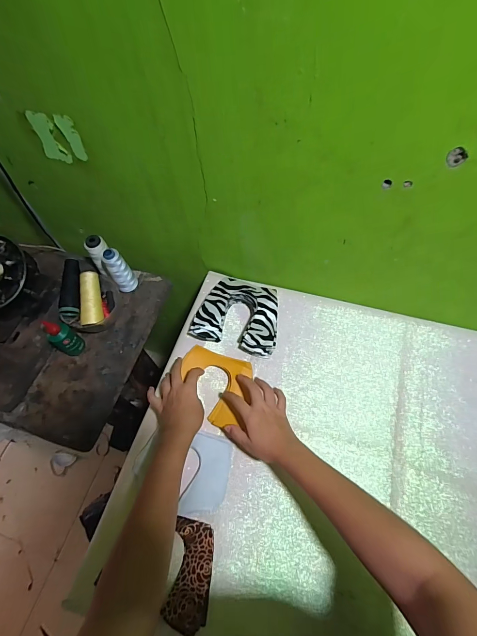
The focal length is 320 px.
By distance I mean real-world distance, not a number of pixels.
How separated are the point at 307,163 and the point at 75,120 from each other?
37.1 centimetres

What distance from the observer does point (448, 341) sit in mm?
613

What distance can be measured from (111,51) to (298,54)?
23.2 cm

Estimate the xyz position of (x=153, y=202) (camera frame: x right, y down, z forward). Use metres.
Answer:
(-0.161, -0.219, 0.612)

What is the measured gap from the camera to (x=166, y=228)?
669mm

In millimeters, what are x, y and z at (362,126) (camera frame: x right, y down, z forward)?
(144, -221, 372)

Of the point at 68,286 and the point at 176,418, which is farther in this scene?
the point at 68,286

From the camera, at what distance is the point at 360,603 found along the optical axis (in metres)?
0.44

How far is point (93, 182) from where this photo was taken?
0.62m

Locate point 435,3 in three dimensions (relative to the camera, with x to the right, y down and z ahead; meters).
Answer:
(0.165, -0.263, 0.269)

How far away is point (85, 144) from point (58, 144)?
5.7 centimetres

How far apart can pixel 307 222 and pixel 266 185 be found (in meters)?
0.09

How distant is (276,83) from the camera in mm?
364

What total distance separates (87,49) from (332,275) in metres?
0.49

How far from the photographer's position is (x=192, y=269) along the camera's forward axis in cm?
75.4

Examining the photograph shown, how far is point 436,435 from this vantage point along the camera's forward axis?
543 mm

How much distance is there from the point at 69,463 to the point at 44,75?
4.242 ft

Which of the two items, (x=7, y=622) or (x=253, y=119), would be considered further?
(x=7, y=622)

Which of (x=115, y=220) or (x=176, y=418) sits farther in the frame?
(x=115, y=220)

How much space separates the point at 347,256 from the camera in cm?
56.3

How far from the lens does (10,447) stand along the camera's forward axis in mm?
1310

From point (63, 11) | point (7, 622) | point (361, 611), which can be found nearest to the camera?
point (63, 11)

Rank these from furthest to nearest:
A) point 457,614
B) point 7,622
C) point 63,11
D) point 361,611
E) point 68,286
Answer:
1. point 7,622
2. point 68,286
3. point 361,611
4. point 63,11
5. point 457,614
